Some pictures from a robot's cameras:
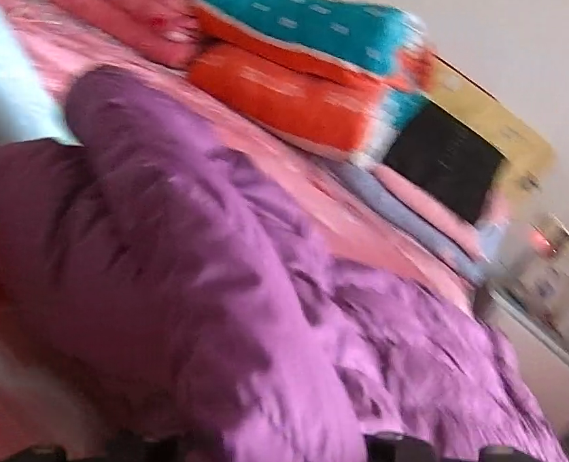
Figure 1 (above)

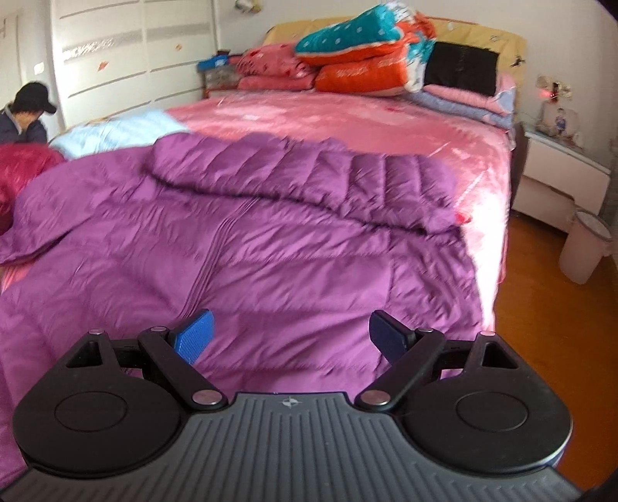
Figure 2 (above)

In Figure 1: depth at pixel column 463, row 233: 1.35 meters
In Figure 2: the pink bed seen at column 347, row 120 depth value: 0.83 meters
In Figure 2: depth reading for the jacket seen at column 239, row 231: 0.26 meters
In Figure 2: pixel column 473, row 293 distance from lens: 0.21 meters
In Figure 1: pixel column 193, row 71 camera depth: 1.43 meters
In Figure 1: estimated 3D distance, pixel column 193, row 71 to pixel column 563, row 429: 1.61 meters
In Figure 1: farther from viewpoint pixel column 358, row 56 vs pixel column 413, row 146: Pixel column 413, row 146
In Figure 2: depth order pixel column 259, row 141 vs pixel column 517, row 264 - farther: Pixel column 517, row 264
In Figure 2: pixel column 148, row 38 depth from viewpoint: 1.63 meters
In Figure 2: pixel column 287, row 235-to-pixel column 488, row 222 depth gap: 0.09 meters
